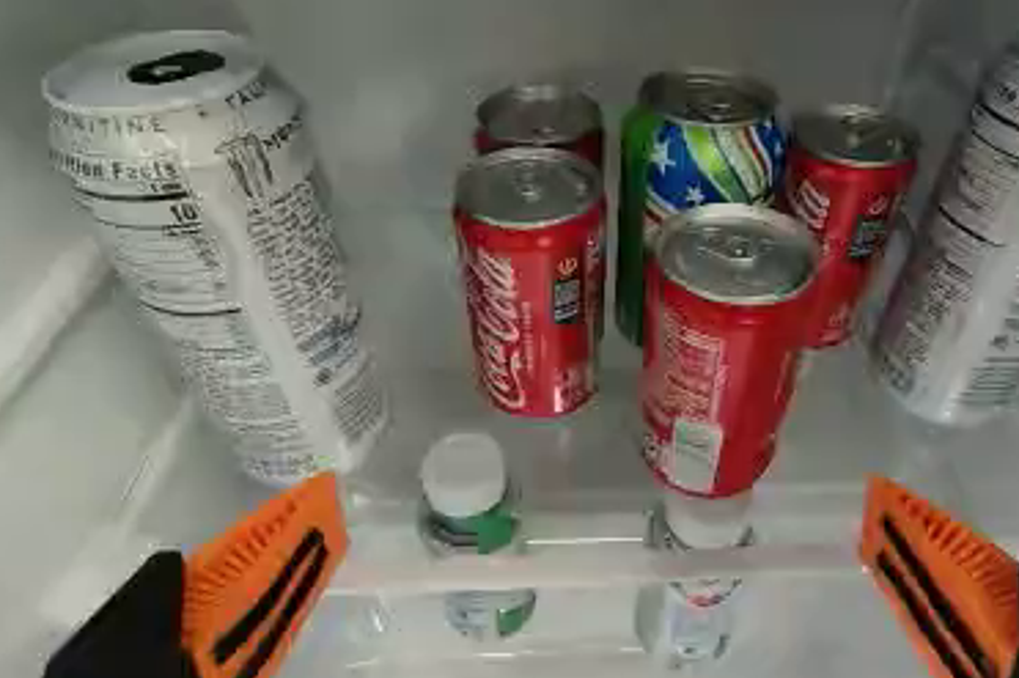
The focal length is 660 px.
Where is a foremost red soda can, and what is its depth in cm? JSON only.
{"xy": [720, 360], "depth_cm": 21.0}
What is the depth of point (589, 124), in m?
0.28
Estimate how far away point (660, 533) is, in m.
0.31
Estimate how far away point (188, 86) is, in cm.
17.1
